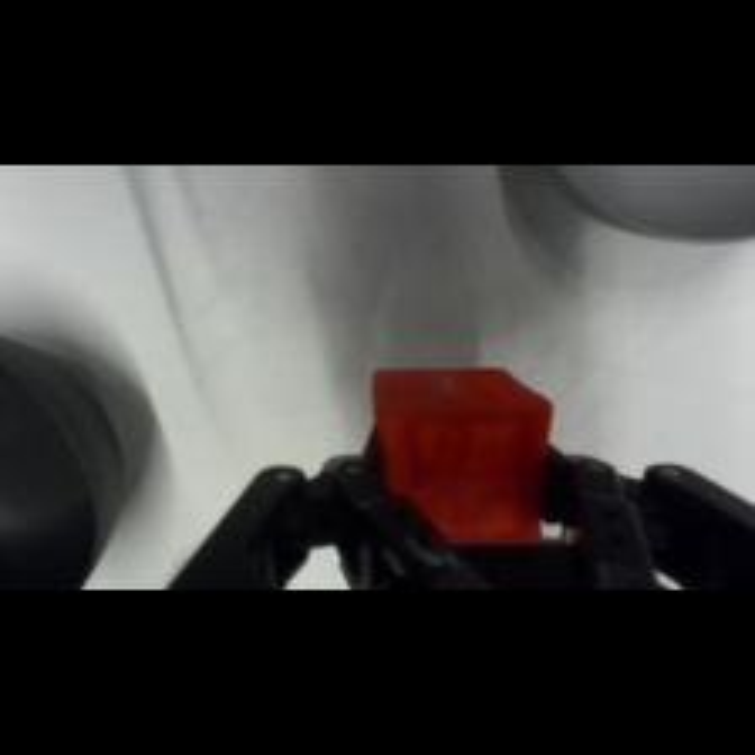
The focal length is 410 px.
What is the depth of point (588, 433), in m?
0.242
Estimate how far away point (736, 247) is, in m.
0.216
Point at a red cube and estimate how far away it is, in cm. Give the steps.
Location: (460, 446)
Opposite edges: (382, 455), (544, 455)
Apparent span = 544 - 382 = 162 px
Actual span ≈ 5.2 cm
Depth = focal length × actual span / apparent span = 410 × 5.2 / 162 = 13.2 cm
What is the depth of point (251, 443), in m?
0.250
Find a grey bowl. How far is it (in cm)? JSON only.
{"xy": [648, 200], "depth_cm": 20.6}
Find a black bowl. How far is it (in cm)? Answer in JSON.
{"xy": [58, 456], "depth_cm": 25.6}
